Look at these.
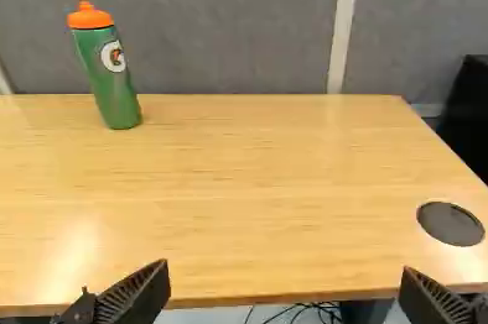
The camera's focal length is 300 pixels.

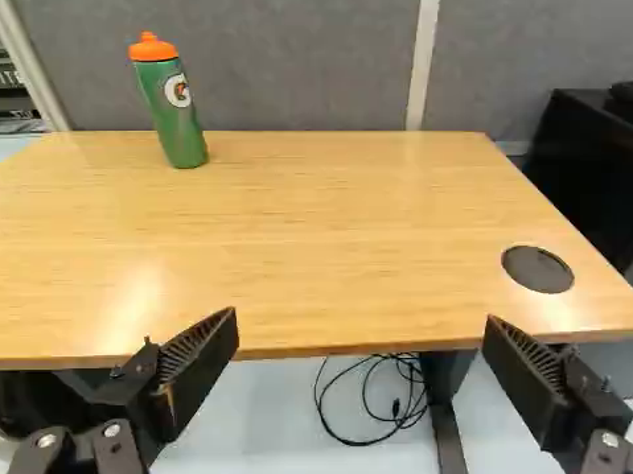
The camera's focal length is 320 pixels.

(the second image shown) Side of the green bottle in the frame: left.
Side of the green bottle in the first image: left.
